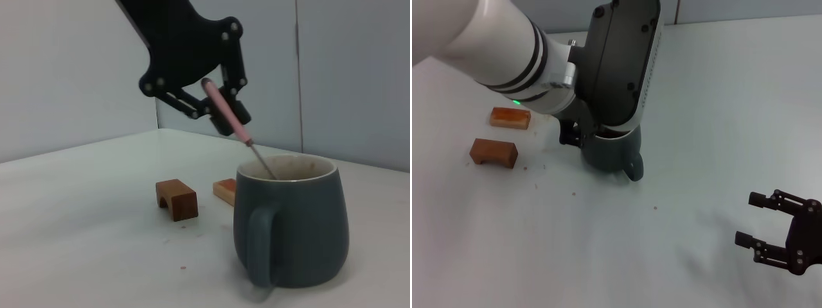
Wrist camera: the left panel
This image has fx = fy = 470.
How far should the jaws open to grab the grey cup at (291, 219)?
0.087 m.
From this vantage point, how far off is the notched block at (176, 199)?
0.514 m.
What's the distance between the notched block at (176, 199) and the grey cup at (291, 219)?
0.185 m.
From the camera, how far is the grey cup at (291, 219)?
0.350 m.
